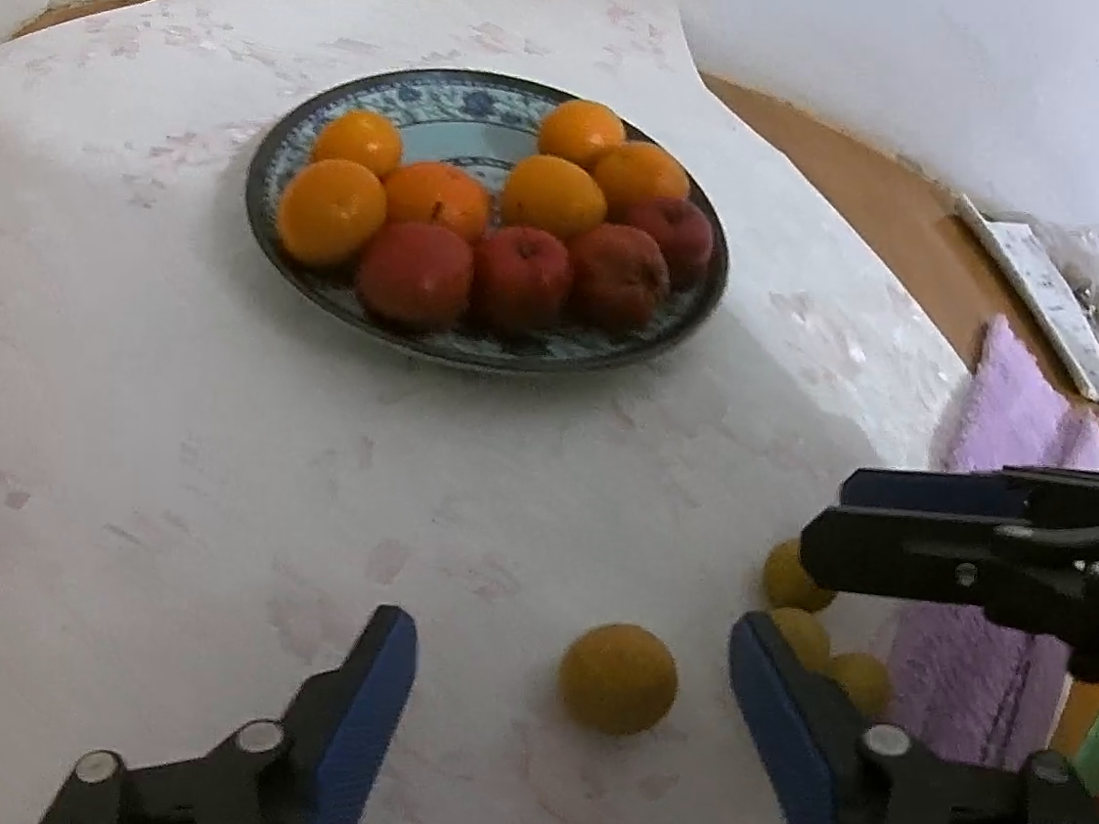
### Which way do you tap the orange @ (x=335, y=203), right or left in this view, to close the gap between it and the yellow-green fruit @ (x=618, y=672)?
right

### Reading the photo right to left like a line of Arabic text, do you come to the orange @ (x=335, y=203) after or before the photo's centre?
after

